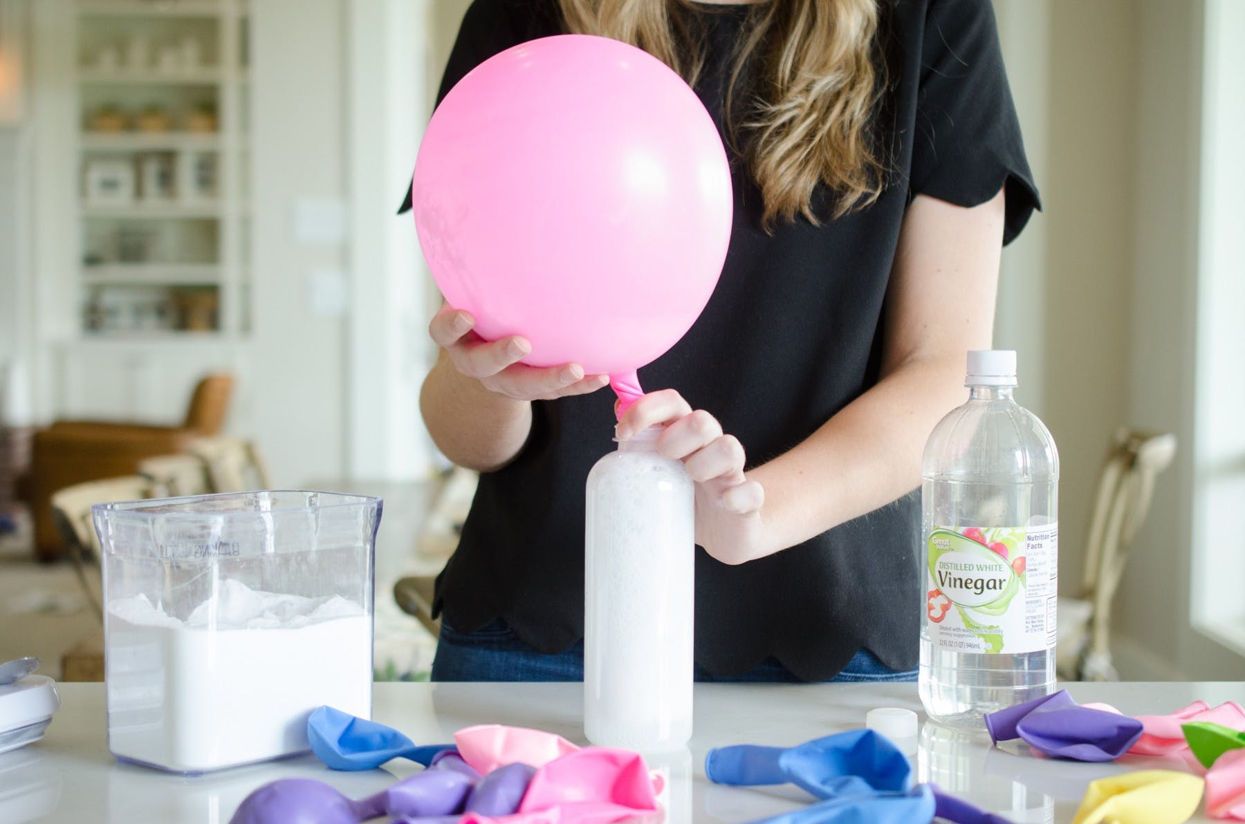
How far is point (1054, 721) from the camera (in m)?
0.707
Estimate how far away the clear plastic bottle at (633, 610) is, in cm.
69.3
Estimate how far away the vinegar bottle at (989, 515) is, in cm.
78.5
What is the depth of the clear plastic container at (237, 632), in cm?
67.9
